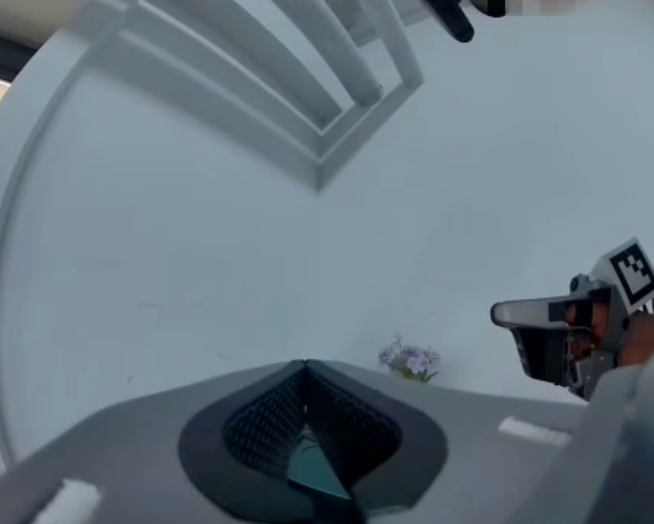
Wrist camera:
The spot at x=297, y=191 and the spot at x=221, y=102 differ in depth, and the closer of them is the spot at x=221, y=102.
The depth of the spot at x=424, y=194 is 70.6 centimeters.
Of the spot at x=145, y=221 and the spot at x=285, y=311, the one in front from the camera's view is the spot at x=145, y=221.
